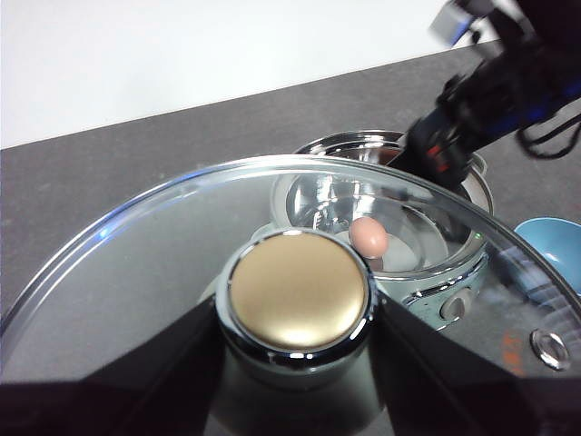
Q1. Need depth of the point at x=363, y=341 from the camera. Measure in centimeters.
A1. Roughly 9.6cm.

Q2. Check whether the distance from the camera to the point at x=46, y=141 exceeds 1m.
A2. No.

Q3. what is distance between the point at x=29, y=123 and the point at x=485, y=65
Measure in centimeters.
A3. Roughly 77.3cm.

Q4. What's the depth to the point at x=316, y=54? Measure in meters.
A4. Roughly 0.887m.

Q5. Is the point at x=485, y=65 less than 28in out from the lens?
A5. Yes.

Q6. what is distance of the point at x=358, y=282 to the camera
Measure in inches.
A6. Roughly 4.0in.

